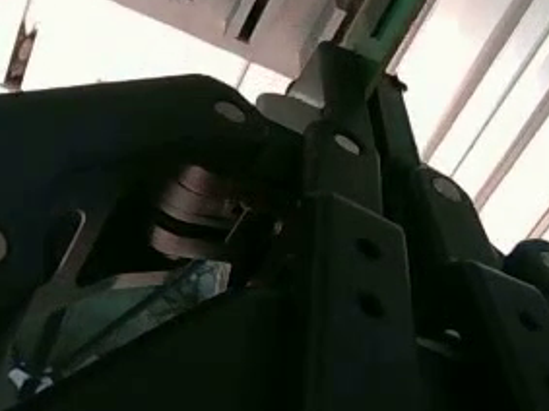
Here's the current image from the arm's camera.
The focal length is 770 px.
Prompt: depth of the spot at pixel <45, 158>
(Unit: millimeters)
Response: 90 mm or so.

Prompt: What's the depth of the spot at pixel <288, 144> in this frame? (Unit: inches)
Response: Somewhere near 4.8 in.

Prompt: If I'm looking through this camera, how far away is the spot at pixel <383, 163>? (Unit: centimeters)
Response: Approximately 13.8 cm.

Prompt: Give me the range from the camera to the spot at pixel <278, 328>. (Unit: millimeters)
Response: The depth is 87 mm.

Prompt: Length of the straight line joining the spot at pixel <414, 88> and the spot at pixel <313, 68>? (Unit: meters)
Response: Close to 0.217 m.

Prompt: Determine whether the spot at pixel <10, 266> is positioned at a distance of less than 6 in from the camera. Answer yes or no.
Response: yes

